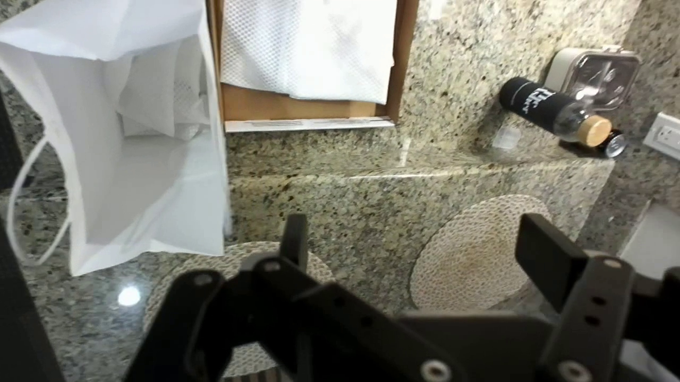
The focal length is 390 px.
How far does the spot at pixel 328,50 lie from the point of view of this shot? Measure in cm. Tell me briefly.
Answer:
Maybe 64.6cm.
How far are the spot at pixel 606,265 and the spot at pixel 328,50 from each other? Measure in cm. Tell me briefly.
Answer:
Just about 59.7cm.
More than 30cm between the camera and the spot at pixel 186,68?
Answer:
yes
Which is at a greater distance from the camera, the spot at pixel 57,79 or the spot at pixel 390,104? Answer in a sentence.
Answer:
The spot at pixel 390,104 is deeper.
Distance between the spot at pixel 57,79 and the spot at pixel 186,68 please
Measure in cm. Answer in a sentence.
Answer:
It comes to 22.0cm.
